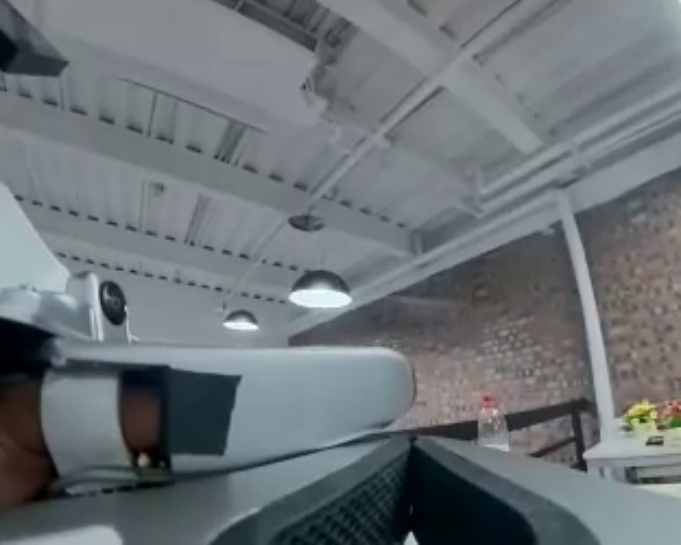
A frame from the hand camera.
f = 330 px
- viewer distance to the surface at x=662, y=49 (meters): 1.264
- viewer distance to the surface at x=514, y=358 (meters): 2.207
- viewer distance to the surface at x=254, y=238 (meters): 4.013
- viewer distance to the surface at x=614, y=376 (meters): 1.554
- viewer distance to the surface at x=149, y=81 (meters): 1.635
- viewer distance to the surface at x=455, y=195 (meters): 2.633
